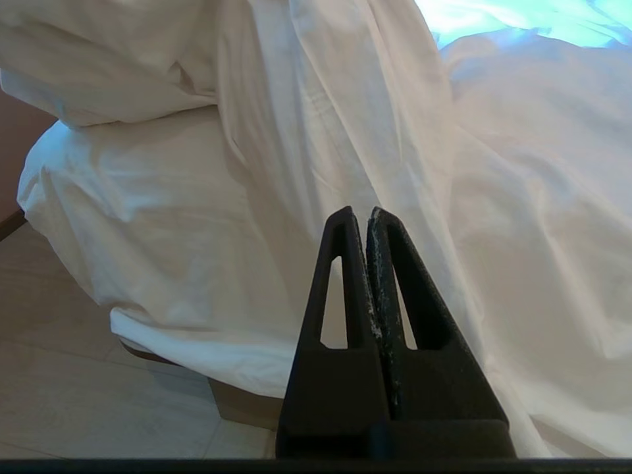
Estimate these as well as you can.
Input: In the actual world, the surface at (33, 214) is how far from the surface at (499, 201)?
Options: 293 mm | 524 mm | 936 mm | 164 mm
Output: 524 mm
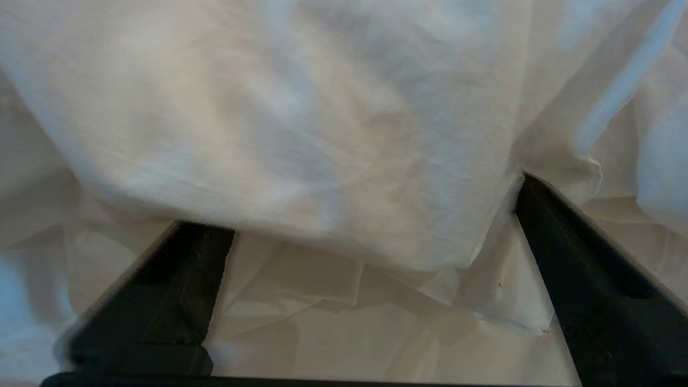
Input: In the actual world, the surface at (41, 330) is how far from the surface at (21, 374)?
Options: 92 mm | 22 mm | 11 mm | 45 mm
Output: 22 mm
